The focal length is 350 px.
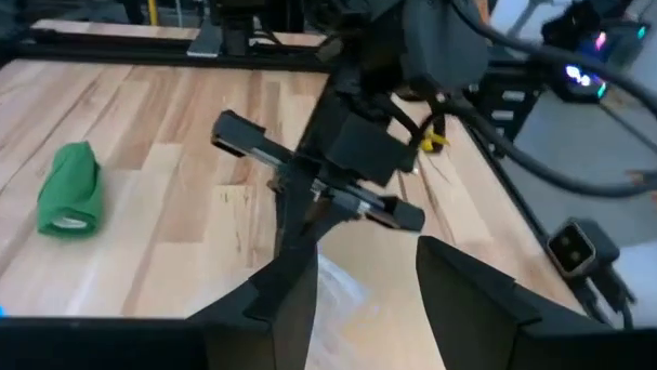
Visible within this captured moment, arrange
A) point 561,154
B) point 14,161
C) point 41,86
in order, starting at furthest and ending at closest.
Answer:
1. point 561,154
2. point 41,86
3. point 14,161

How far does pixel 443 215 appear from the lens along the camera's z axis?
40.8 cm

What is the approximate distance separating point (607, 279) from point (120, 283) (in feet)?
1.448

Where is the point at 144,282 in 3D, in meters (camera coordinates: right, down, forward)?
(-0.165, 0.088, 0.308)

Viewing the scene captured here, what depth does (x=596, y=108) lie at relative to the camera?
2.394 m

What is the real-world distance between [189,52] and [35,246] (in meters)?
0.426

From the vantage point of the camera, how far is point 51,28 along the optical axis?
673 millimetres

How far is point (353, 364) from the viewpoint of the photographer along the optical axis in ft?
0.901

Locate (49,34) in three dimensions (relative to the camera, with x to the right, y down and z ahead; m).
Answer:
(-0.506, -0.273, 0.631)

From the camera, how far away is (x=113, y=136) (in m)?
0.458

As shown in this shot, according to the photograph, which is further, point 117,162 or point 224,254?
point 117,162

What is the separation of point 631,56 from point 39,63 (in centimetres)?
341.1

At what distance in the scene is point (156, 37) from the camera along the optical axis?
67.6 cm

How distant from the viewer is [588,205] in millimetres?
1626

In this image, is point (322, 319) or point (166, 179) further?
point (166, 179)

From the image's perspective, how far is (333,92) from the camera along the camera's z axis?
267 mm

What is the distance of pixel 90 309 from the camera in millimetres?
285

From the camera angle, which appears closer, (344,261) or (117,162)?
(344,261)

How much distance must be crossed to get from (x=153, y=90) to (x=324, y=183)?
42.2 centimetres

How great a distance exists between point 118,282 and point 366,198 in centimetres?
23.0

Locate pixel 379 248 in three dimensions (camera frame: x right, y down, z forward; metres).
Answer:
(0.053, 0.066, 0.364)

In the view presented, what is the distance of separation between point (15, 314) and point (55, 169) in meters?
0.142

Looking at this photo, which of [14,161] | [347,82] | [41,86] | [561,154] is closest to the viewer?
[347,82]
